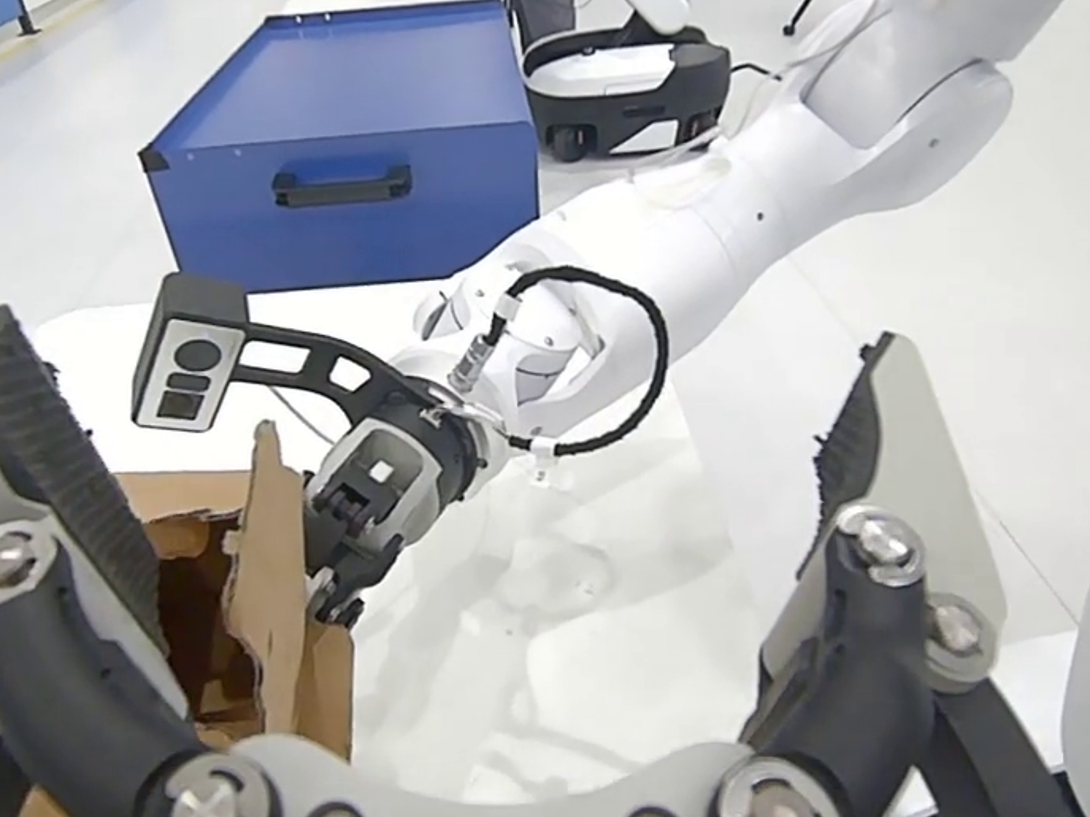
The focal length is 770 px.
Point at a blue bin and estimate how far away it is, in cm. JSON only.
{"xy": [359, 148], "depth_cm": 76.6}
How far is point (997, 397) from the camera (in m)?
1.554
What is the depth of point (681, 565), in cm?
46.6
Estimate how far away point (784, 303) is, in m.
1.916
